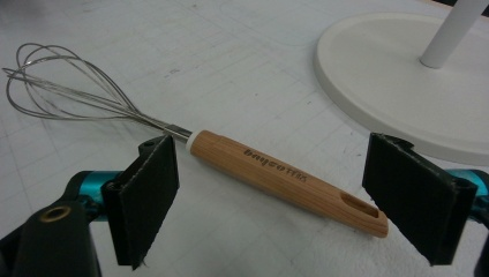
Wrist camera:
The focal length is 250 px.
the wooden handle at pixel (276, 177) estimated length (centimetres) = 11.7
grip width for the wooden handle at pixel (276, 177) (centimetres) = 1.8
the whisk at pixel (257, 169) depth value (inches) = 5.5
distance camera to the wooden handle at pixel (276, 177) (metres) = 0.138
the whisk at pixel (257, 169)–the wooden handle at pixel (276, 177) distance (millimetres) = 11
